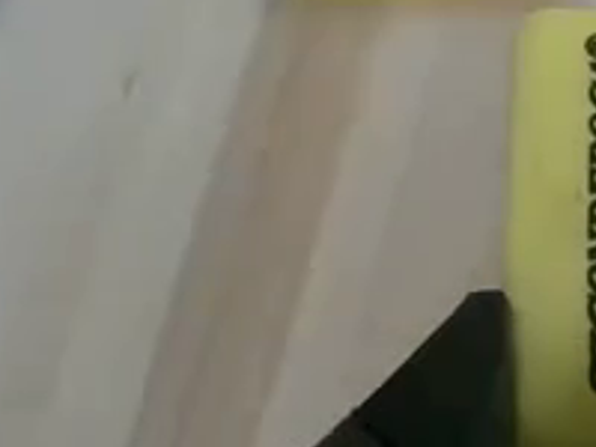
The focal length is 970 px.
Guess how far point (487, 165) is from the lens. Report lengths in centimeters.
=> 19.5 centimeters
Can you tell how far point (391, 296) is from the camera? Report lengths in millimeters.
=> 193 millimeters
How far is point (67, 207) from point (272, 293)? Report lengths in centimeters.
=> 5.1 centimeters
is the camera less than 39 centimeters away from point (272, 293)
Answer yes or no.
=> yes
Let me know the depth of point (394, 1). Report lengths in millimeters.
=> 214 millimeters
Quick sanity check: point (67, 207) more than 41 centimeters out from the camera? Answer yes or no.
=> no
